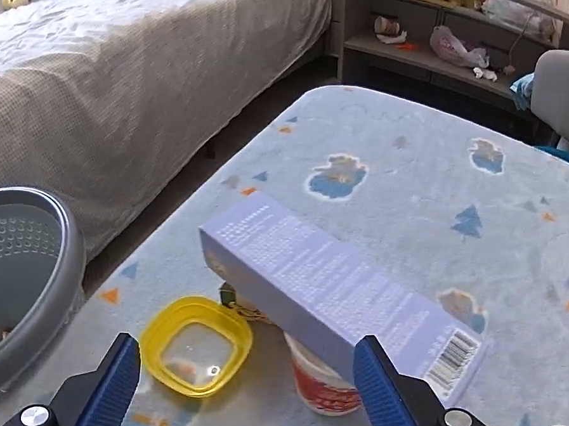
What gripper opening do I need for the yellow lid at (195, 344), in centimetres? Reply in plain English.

Best guess: 7.0 centimetres.

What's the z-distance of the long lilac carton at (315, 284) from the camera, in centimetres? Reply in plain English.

17.4 centimetres from the camera.

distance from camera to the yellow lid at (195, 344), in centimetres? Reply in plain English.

Looks like 27.7 centimetres.

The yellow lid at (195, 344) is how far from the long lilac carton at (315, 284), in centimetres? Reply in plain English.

That's roughly 13.5 centimetres.

